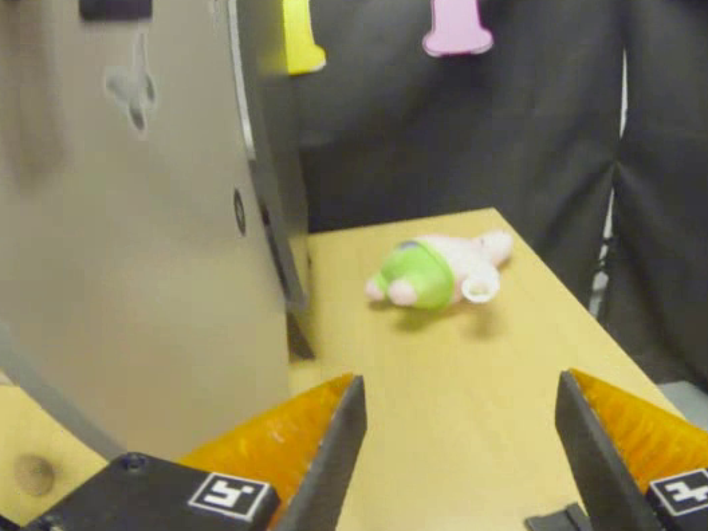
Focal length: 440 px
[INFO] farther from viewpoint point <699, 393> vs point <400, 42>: point <699, 393>
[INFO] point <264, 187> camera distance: 0.41 metres
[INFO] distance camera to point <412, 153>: 0.87 metres
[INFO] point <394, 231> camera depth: 0.82 metres
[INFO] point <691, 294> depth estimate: 0.78 metres
